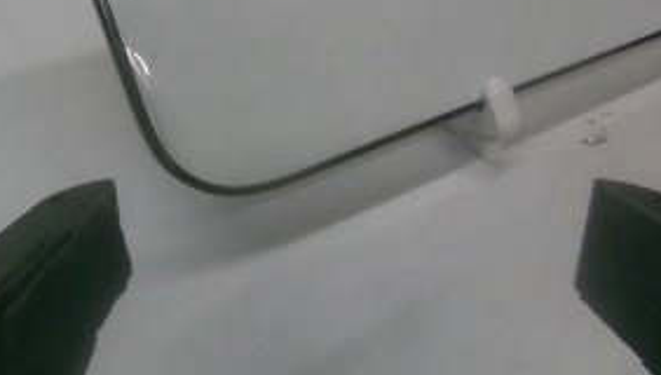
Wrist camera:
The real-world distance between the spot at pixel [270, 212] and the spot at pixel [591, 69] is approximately 19.0 cm.
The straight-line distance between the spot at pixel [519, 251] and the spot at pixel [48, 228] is 16.1 cm.
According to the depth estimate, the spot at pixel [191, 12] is 15.0 cm from the camera.
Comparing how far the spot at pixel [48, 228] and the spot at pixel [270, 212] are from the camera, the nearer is the spot at pixel [48, 228].
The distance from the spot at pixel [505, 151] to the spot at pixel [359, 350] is 11.4 cm.
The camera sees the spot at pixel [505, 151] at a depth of 22.5 cm.
